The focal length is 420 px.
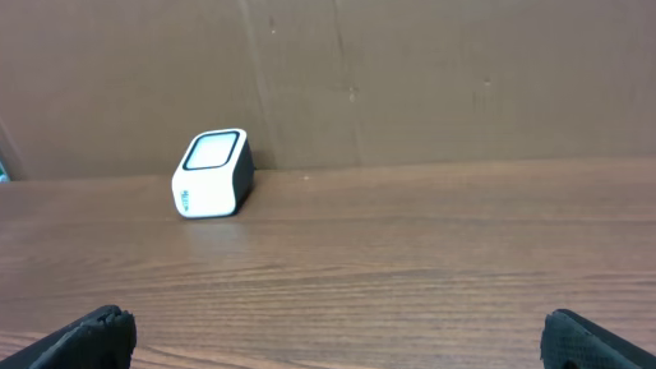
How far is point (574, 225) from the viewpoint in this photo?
16.82 inches

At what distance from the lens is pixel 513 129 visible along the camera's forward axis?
0.57 metres

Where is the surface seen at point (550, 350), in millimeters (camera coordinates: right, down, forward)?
(50, 37, 90)

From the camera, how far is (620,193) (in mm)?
464

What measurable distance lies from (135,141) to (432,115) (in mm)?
557

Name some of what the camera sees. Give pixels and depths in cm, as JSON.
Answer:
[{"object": "brown cardboard wall", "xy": [453, 52], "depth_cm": 55.2}]

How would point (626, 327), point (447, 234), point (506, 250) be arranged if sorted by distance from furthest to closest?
point (447, 234) → point (506, 250) → point (626, 327)

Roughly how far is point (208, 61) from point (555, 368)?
0.67m

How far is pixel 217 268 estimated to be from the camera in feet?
1.55

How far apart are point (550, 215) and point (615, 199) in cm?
8.1

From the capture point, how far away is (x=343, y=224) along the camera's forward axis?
51.3 cm

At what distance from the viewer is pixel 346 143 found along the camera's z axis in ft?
2.17

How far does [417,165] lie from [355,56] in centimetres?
18.7

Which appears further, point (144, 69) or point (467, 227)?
point (144, 69)

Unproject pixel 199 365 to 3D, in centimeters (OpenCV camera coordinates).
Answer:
(-10.5, 14.9, 34.6)

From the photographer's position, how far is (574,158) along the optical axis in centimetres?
56.2

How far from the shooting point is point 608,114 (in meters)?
0.53

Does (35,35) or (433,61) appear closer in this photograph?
(433,61)
